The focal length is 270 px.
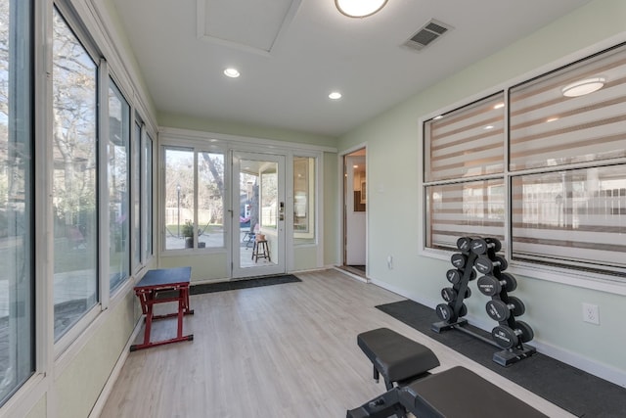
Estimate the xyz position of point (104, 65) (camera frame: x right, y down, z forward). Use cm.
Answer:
(-143, -99, 182)

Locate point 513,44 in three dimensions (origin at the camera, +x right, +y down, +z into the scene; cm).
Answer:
(178, -146, 236)

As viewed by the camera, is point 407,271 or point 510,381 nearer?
point 510,381

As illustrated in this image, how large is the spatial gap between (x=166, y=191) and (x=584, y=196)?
475 centimetres

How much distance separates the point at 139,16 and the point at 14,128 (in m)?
1.59

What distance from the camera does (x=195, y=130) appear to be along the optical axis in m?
4.15

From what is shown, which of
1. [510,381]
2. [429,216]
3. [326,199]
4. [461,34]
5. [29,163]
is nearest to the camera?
[29,163]

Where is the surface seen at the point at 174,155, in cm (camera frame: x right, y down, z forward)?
(-216, -84, 414)

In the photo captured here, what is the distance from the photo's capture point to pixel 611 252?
6.15 feet

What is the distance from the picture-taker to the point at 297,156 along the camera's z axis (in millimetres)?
5012

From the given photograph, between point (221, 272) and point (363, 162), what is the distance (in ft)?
11.6

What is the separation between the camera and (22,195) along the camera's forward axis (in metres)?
1.01

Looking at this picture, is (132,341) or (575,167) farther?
(132,341)

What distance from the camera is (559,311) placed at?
2072 mm

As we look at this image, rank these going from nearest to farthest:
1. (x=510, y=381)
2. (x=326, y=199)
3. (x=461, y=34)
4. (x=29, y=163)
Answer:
(x=29, y=163) < (x=510, y=381) < (x=461, y=34) < (x=326, y=199)

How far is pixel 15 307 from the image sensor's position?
38.9 inches

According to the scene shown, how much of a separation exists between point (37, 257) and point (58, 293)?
0.38m

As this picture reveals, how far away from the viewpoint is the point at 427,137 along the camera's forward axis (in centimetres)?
333

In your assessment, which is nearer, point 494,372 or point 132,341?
point 494,372

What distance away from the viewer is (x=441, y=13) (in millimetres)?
2002

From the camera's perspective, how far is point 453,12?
1.99 metres

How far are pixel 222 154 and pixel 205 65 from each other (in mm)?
1827

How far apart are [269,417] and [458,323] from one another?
6.66ft
